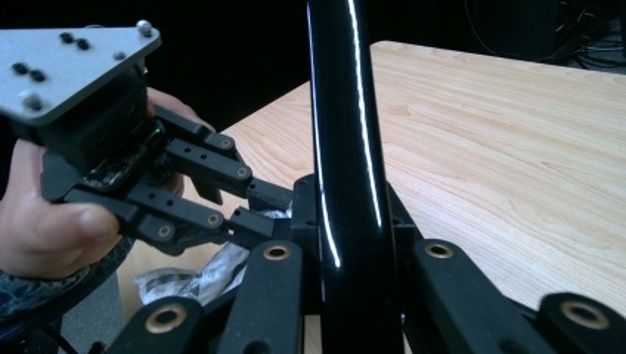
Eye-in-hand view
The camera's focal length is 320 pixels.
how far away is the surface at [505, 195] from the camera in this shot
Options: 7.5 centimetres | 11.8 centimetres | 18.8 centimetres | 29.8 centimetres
29.8 centimetres
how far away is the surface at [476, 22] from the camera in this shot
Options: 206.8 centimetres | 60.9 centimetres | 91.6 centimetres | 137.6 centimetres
137.6 centimetres
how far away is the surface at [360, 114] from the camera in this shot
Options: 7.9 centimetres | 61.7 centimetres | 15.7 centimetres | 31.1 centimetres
7.9 centimetres
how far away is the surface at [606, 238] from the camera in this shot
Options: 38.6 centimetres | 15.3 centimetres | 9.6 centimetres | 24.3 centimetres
24.3 centimetres
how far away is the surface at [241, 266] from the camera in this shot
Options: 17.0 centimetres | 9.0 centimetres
17.0 centimetres
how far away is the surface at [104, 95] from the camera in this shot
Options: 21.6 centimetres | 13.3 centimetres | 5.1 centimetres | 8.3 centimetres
13.3 centimetres
